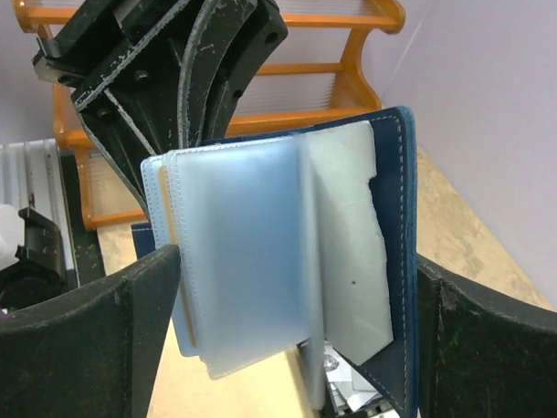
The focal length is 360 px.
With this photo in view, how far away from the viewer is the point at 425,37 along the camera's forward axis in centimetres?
75.7

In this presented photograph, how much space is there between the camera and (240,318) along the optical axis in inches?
5.93

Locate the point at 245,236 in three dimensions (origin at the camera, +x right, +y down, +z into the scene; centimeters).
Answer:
(-1.3, 1.1, 14.4)

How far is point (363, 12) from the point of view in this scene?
1.877 ft

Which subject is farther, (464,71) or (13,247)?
(464,71)

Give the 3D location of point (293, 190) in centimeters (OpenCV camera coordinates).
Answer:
(0.6, -0.8, 15.1)

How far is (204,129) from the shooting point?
174mm

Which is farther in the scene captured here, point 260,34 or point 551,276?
point 551,276

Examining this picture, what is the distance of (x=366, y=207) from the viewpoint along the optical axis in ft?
0.372

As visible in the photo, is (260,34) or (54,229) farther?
(54,229)

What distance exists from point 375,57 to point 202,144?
0.735m

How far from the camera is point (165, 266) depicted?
0.134 m

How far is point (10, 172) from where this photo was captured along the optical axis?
59.0cm

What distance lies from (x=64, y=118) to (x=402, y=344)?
1.631ft

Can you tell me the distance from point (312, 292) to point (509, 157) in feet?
2.170

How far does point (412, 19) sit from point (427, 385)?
2.659 ft

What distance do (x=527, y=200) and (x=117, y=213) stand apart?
0.712 meters

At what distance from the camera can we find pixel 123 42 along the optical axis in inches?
6.02

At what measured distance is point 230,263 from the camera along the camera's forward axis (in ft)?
0.474

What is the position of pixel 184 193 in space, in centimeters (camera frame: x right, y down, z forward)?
(-3.5, -0.6, 13.6)

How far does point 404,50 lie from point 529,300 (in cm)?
58.0

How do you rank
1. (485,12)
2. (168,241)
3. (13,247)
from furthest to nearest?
(485,12), (13,247), (168,241)

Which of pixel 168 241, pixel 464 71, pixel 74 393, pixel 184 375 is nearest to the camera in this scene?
pixel 74 393
